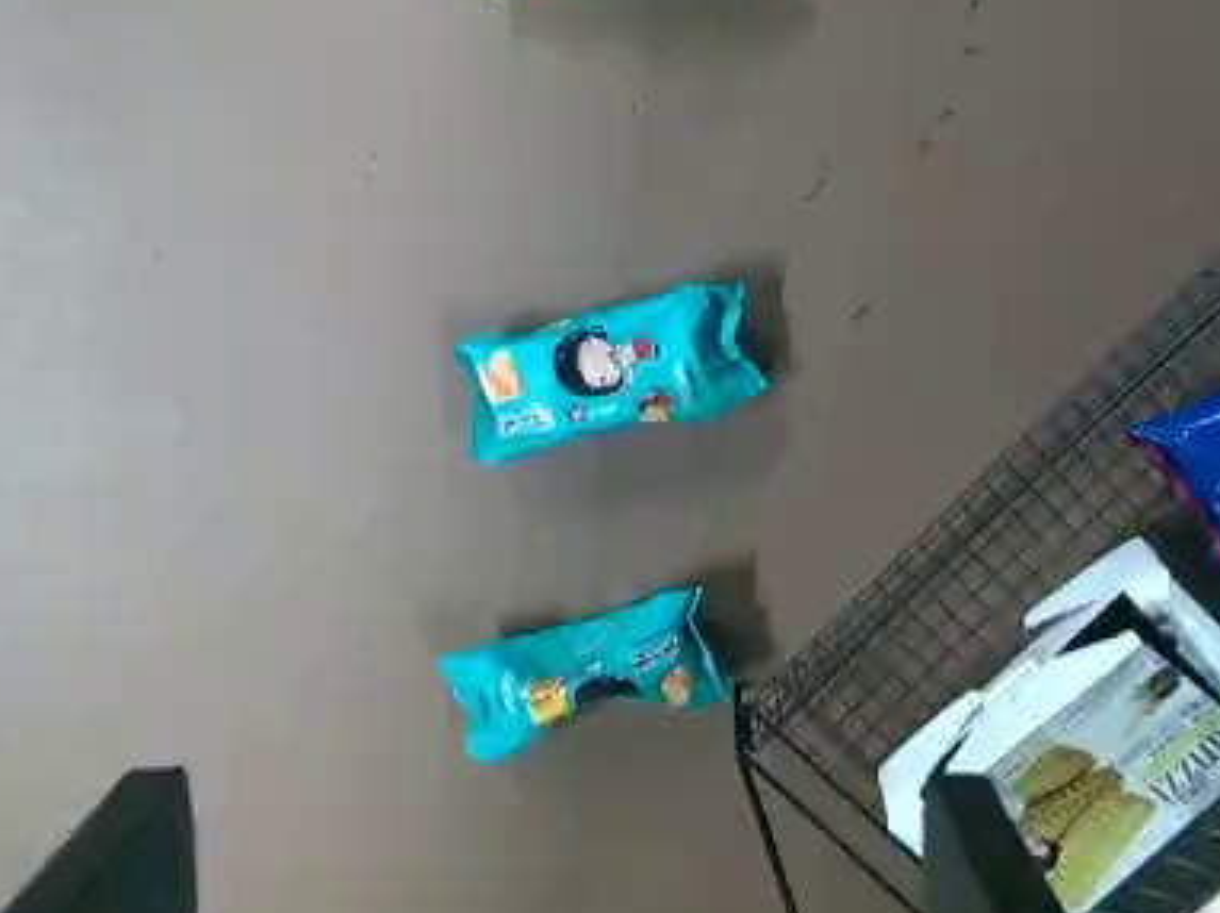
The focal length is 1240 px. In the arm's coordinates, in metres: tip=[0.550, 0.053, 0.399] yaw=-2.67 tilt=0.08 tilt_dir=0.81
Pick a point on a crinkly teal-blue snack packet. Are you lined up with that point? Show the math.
Crinkly teal-blue snack packet: pixel (665, 359)
Where the gripper would land: (682, 361)
Error right in the picture ~ -0.007 m
Error up in the picture ~ 0.001 m
Picture right, in the arm's axes = (cos(yaw), sin(yaw)) = (cos(-2.67), sin(-2.67)) = (-0.891, -0.454)
Picture up, in the arm's axes = (-sin(yaw), cos(yaw)) = (0.454, -0.891)
Move = error right * picture right + error up * picture up = -0.007 * (-0.891, -0.454) + 0.001 * (0.454, -0.891) = (0.007, 0.002) m
Target = tip + move = (0.550, 0.053) + (0.007, 0.002) = (0.557, 0.055) m
Distance to move = sqrt(0.007**2 + 0.002**2) = 0.007 m
Lined up (within 0.02 m)? 0.007 < 0.02, so yes
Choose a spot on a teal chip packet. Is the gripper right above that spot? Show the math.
Teal chip packet: pixel (528, 681)
Where the gripper would land: (682, 361)
Error right in the picture ~ -0.066 m
Error up in the picture ~ -0.138 m
Picture right, in the arm's axes = (cos(yaw), sin(yaw)) = (cos(-2.67), sin(-2.67)) = (-0.891, -0.454)
Picture up, in the arm's axes = (-sin(yaw), cos(yaw)) = (0.454, -0.891)
Move = error right * picture right + error up * picture up = -0.066 * (-0.891, -0.454) + (-0.138) * (0.454, -0.891) = (-0.004, 0.153) m
Target = tip + move = (0.550, 0.053) + (-0.004, 0.153) = (0.546, 0.206) m
Distance to move = sqrt((-0.004)**2 + 0.153**2) = 0.153 m
Lined up (within 0.02 m)? 0.153 >= 0.02, so no
